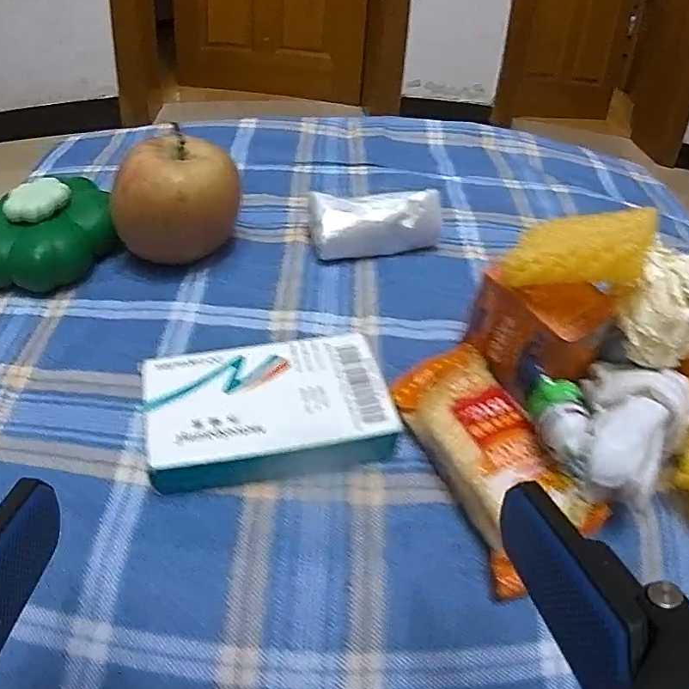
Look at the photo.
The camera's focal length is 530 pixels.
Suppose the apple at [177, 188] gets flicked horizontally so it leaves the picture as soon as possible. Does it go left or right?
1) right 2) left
2)

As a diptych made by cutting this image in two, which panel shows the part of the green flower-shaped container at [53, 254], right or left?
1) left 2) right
1)

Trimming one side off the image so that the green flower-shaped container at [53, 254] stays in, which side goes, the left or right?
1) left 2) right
2)

